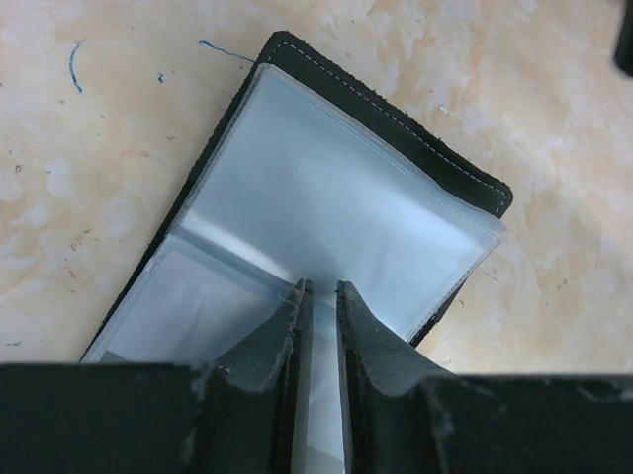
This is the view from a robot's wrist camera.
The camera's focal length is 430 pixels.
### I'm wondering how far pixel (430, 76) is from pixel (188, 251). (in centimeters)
14.3 cm

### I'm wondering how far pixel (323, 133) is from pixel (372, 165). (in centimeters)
1.8 cm

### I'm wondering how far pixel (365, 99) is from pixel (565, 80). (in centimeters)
17.3 cm

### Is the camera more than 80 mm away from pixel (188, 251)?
Yes

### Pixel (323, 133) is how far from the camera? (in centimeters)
13.3 cm

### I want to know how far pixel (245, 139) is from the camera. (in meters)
0.134 m

